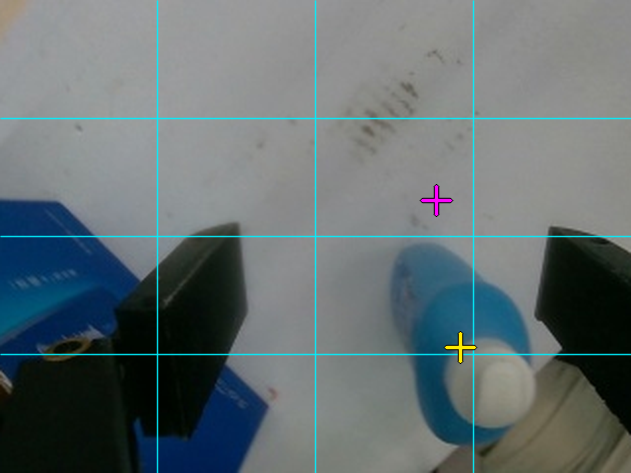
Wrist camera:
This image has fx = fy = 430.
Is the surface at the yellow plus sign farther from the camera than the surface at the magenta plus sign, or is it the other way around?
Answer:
the surface at the magenta plus sign
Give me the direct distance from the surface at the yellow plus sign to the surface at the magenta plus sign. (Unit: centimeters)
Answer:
approximately 19.0 centimeters
